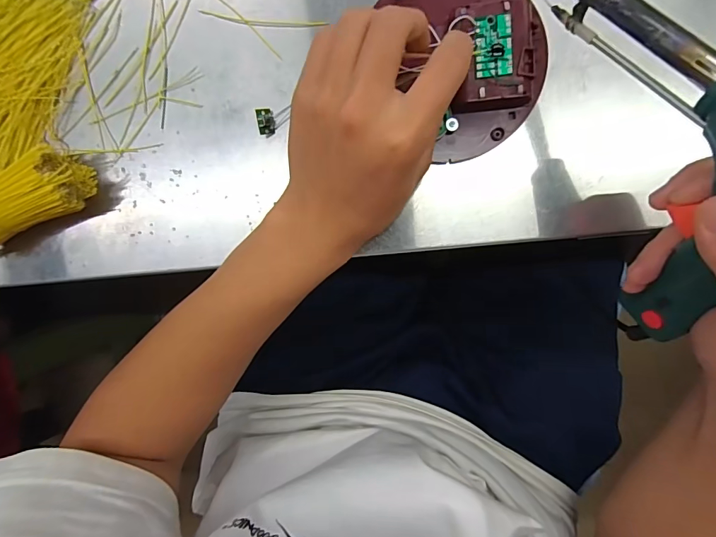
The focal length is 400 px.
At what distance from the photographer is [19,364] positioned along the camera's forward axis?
0.868 meters

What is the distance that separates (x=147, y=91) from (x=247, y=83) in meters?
0.077

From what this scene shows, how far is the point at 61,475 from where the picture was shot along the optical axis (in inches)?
8.71

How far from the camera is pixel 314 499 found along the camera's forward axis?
0.838 feet

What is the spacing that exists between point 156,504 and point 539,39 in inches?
14.91

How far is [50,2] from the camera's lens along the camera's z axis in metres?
0.285

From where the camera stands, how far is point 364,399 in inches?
15.06

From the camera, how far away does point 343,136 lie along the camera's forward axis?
0.204 m

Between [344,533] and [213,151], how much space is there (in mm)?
268

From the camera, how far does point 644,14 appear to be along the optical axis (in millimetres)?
187

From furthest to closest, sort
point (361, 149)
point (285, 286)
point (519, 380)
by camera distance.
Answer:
point (519, 380)
point (285, 286)
point (361, 149)

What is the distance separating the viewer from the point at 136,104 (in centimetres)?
28.9

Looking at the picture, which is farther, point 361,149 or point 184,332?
point 184,332

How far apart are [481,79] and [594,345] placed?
0.928 feet

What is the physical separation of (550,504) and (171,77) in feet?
1.589

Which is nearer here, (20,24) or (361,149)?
(361,149)

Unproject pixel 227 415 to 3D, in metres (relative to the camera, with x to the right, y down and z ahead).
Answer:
(-0.149, 0.166, 0.446)

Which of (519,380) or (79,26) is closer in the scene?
(79,26)

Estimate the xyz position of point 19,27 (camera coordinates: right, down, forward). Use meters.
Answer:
(-0.251, -0.178, 0.282)

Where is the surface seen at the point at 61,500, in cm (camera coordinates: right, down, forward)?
(-16.2, 12.7, 21.0)

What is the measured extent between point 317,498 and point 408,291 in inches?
9.14

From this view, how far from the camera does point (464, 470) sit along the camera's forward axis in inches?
13.32

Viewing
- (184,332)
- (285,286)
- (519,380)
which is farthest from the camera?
(519,380)
